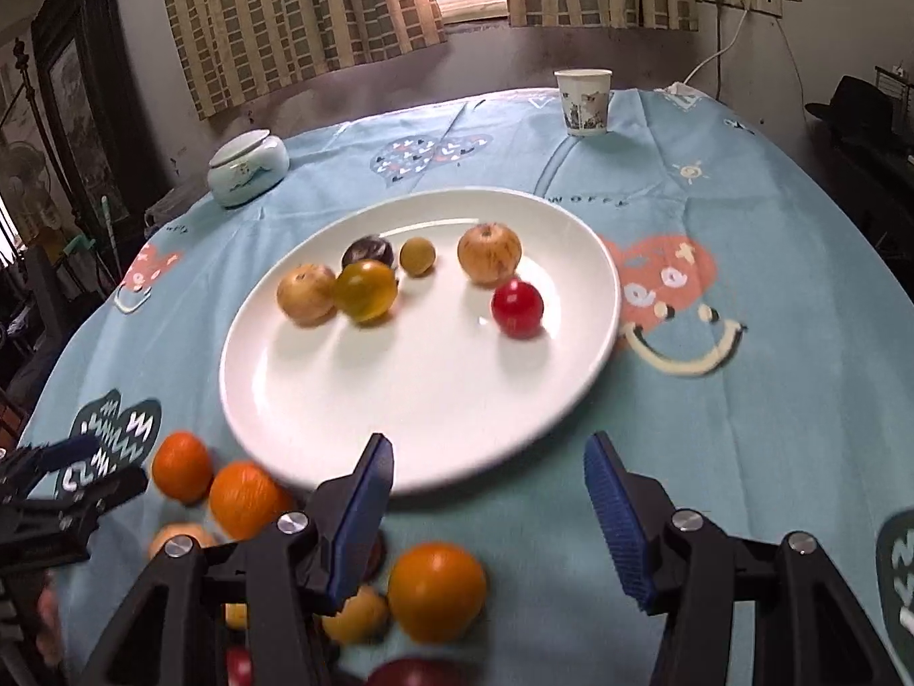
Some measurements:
From the camera's viewpoint, should the smaller tomato at (517,306) be moved right or left to close the sideways gap to the white jar? left
Scanned at equal distance, which of the smaller tomato at (517,306) or the white jar would fill more pixels of a time-of-flight sensor's image? the white jar
If the white jar were pushed directly away from the centre of the photo, which way would it move in the image, right or left? left
Which is more likely to get stuck when fed through a small hole, the smaller tomato at (517,306) or the white jar? the white jar
